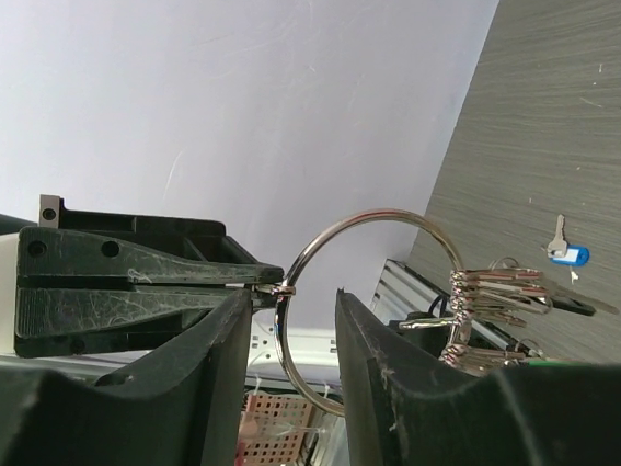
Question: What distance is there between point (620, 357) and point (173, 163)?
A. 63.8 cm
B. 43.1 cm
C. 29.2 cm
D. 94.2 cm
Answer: A.

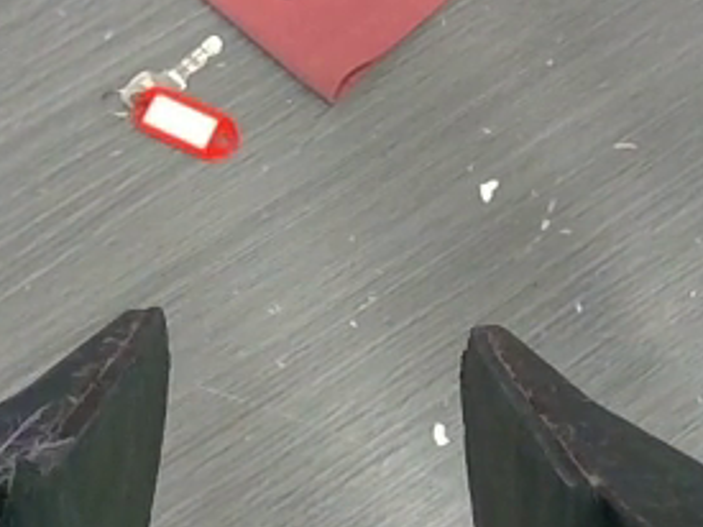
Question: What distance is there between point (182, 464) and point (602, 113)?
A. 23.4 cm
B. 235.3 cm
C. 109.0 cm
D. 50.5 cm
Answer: A.

